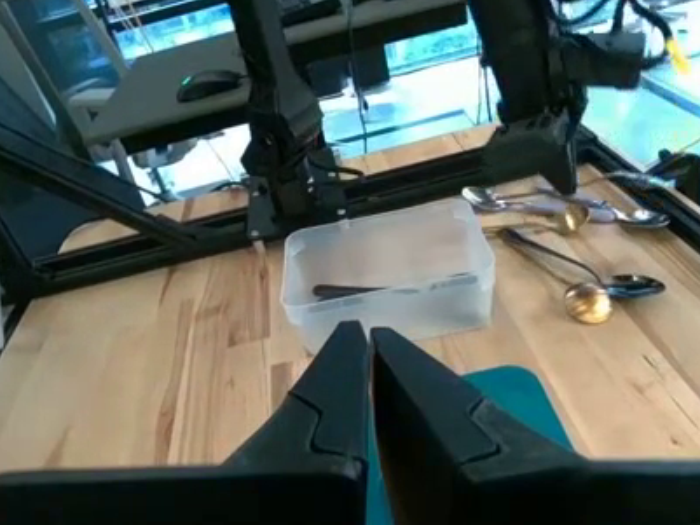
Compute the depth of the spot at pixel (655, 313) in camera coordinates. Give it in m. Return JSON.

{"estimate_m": 0.480}

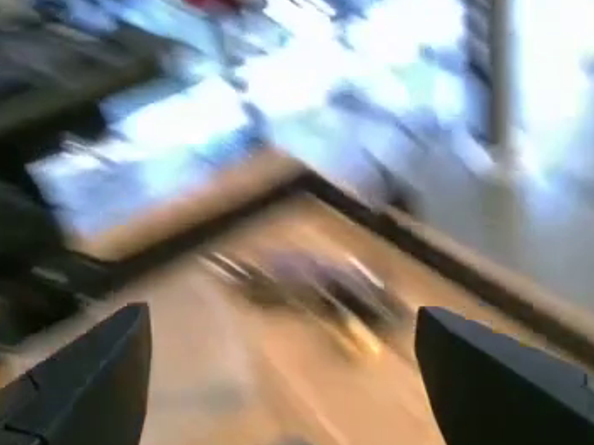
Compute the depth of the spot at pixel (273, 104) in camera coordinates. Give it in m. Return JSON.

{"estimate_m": 3.414}

